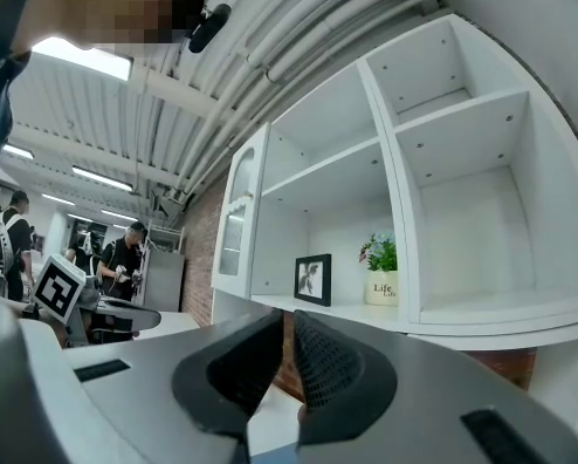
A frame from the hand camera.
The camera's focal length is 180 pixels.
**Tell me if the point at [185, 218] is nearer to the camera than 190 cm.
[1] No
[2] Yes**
[1] No

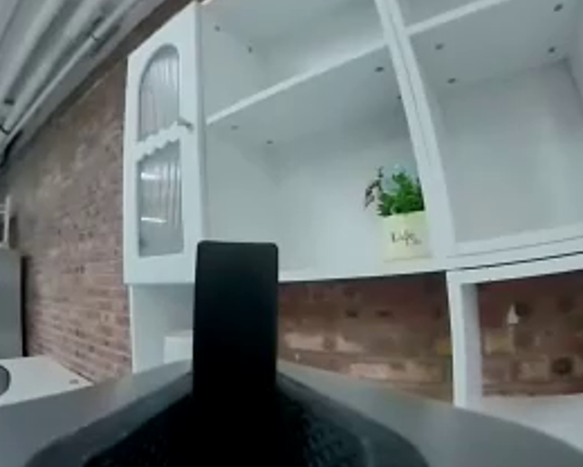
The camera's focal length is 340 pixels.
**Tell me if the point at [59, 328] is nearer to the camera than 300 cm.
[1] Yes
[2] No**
[1] Yes

